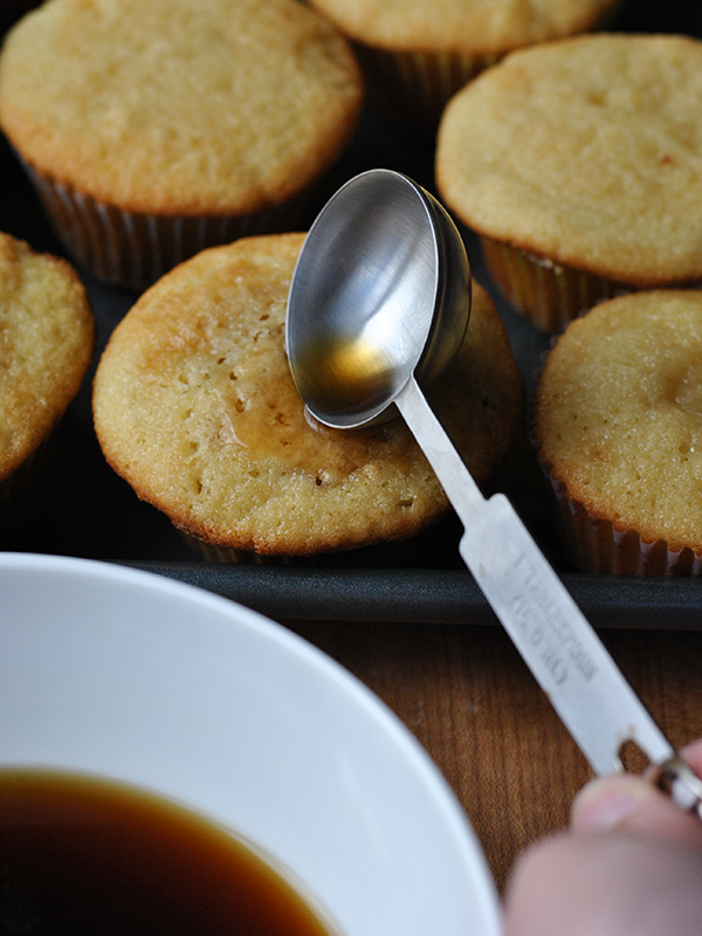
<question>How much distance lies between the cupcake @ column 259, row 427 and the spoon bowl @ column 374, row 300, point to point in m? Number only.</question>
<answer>0.03</answer>
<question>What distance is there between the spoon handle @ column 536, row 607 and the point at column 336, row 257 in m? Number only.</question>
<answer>0.08</answer>
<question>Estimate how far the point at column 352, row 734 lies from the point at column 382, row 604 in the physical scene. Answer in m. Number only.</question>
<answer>0.05</answer>
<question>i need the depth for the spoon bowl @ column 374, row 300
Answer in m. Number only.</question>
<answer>0.25</answer>
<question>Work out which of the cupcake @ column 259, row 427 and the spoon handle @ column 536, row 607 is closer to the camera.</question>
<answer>spoon handle</answer>
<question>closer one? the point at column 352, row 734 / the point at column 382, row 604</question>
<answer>point at column 352, row 734</answer>
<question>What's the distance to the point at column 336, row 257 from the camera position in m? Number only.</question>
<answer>0.26</answer>
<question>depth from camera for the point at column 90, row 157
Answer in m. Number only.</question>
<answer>0.30</answer>
